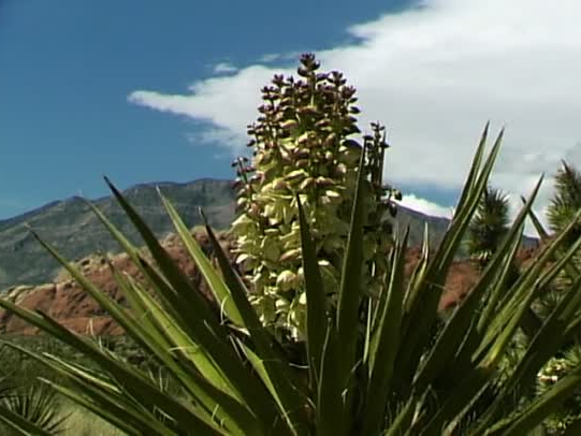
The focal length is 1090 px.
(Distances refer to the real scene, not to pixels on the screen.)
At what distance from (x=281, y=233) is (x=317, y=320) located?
0.49 m

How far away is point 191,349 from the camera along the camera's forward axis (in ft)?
11.4

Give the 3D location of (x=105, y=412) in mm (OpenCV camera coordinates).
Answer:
(-569, 601, 3368)

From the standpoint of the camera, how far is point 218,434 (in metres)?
3.22

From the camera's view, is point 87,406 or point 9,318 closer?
point 87,406

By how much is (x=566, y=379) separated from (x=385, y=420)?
0.58 m

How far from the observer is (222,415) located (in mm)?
3289

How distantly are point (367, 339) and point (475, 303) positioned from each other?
0.34 m

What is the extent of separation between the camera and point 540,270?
11.3 feet

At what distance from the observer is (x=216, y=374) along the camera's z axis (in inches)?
137

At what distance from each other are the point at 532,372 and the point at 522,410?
16cm

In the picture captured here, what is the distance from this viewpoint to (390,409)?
10.7ft

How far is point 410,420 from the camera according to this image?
10.4 ft

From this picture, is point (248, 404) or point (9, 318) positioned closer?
point (248, 404)

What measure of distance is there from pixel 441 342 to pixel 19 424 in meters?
1.36

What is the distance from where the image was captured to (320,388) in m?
2.99

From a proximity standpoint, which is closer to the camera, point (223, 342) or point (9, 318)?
point (223, 342)

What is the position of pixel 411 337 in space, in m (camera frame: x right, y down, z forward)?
(0.39, 0.38, 3.46)

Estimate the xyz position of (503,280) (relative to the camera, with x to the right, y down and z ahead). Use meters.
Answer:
(0.69, 0.20, 3.55)

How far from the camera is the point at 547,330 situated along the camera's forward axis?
10.2 feet

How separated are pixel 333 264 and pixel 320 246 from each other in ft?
0.23
